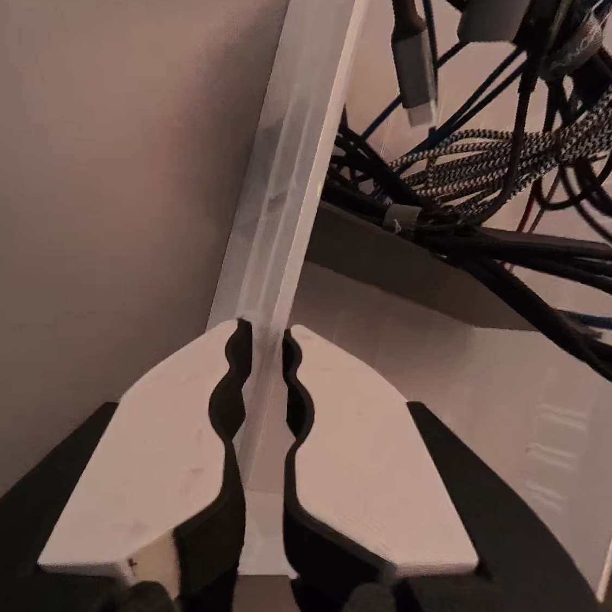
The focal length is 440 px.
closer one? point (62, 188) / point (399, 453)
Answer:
Pretty sure it's point (399, 453).
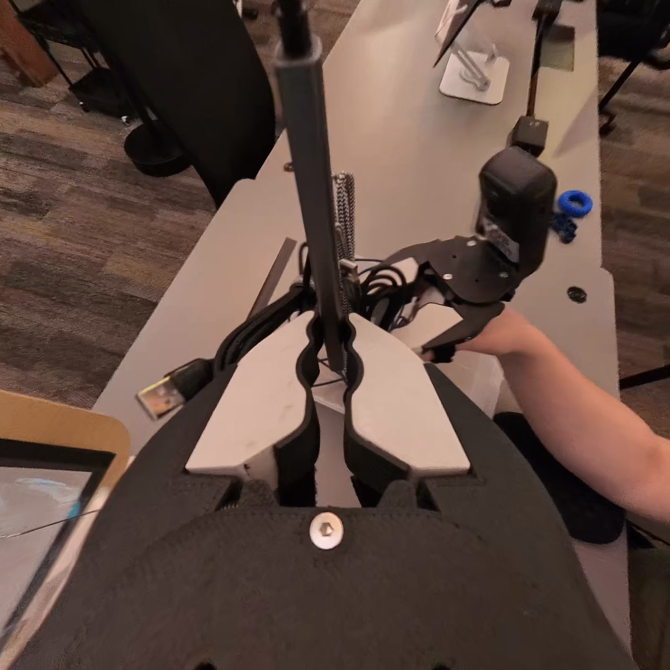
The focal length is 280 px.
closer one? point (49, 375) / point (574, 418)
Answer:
Pretty sure it's point (574, 418).
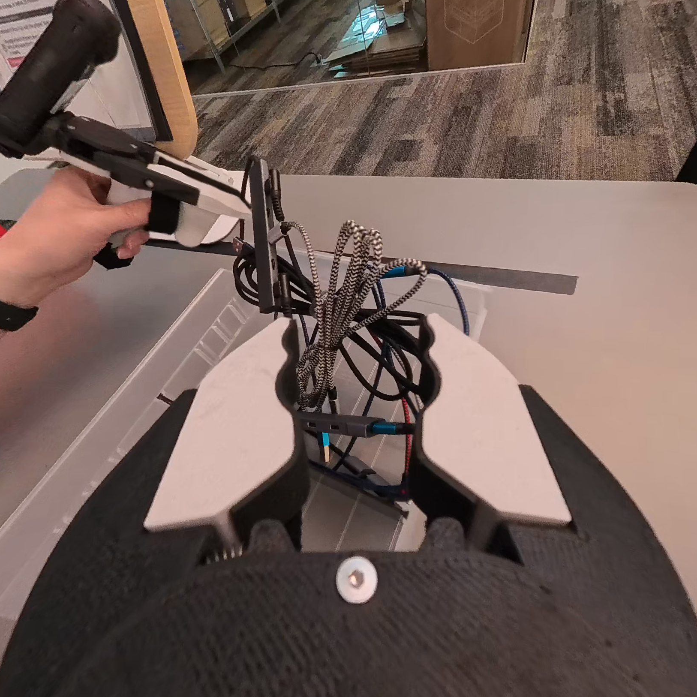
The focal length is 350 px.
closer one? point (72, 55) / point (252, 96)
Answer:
Pretty sure it's point (72, 55).
